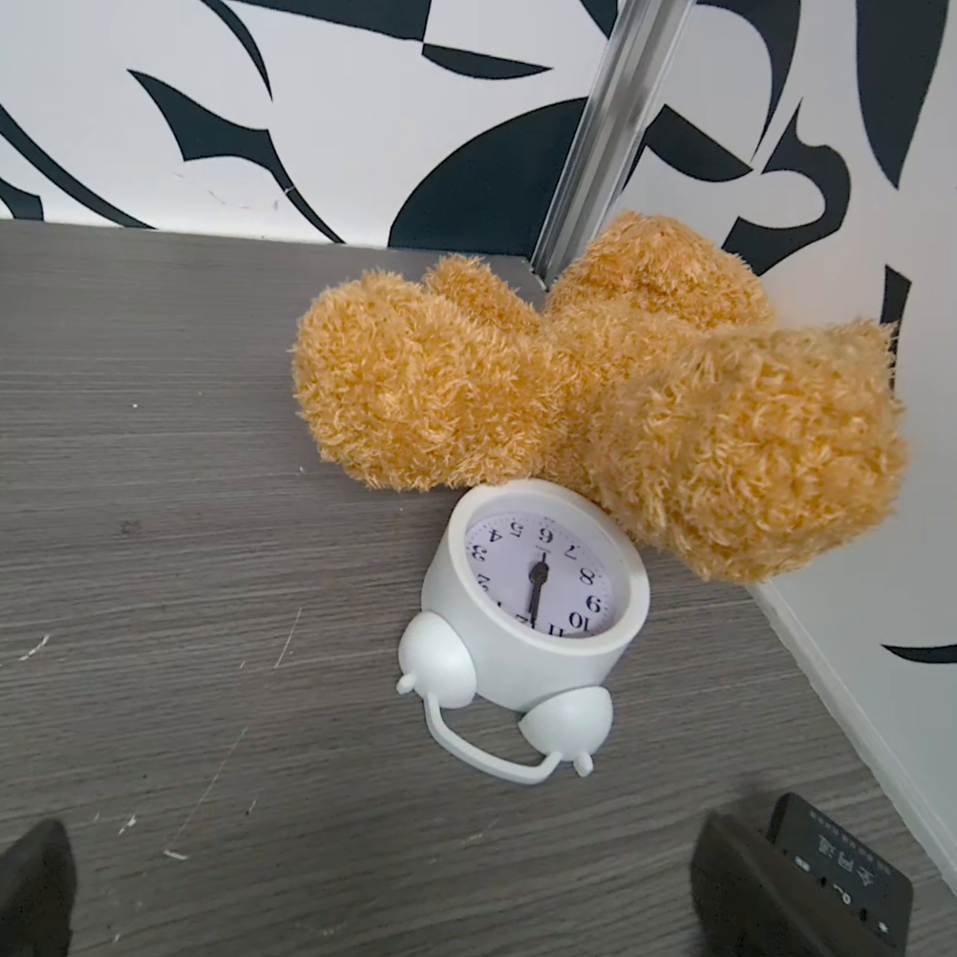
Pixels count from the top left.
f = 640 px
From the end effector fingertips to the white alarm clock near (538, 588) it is 17.4 centimeters.
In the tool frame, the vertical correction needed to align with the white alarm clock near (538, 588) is 6.3 centimeters down.
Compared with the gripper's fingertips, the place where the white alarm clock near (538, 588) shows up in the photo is higher.
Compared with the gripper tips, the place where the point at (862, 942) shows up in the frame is lower.
